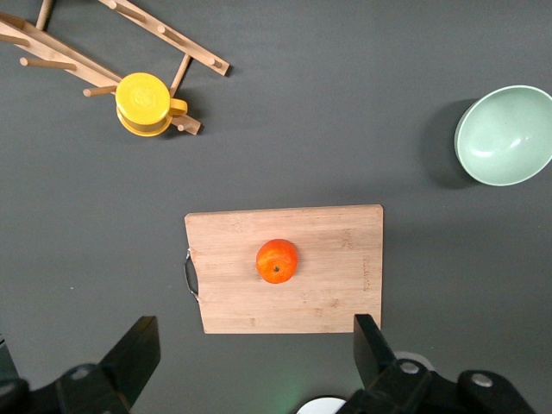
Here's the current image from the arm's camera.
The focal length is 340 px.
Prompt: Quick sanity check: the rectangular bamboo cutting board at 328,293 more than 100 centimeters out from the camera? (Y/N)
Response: N

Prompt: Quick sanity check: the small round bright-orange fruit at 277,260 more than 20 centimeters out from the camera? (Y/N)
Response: Y

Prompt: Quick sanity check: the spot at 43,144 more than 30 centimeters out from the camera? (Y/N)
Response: Y

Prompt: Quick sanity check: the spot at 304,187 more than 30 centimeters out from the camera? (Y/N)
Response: Y

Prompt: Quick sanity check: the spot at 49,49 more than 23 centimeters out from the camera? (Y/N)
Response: Y

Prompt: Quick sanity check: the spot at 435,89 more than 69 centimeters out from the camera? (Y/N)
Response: N

